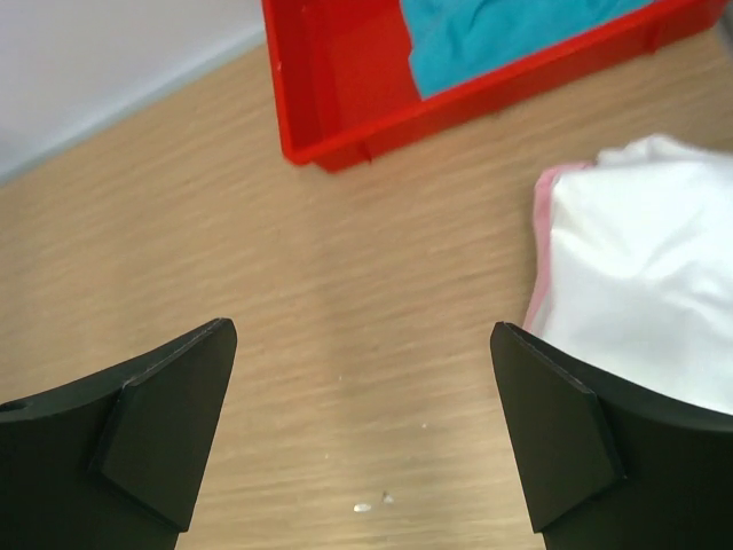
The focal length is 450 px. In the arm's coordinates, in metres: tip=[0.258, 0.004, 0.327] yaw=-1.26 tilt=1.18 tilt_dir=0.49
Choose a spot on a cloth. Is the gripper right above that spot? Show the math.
Cloth: pixel (464, 39)
Going straight down, the gripper lands at: (496, 373)
Offset right in the picture: about -0.001 m
Offset up in the picture: about 0.345 m
Picture right, in the arm's axes = (cos(yaw), sin(yaw)) = (cos(-1.26), sin(-1.26)) = (0.306, -0.952)
Picture up, in the arm's axes = (-sin(yaw), cos(yaw)) = (0.952, 0.306)
Move = offset right * picture right + offset up * picture up = -0.001 * (0.306, -0.952) + 0.345 * (0.952, 0.306) = (0.328, 0.107) m
New position = tip + move = (0.258, 0.004) + (0.328, 0.107) = (0.586, 0.111) m
Distance to move = sqrt(0.328^2 + 0.107^2) = 0.345 m
Lined up (within 0.02 m)? 0.345 >= 0.02, so no
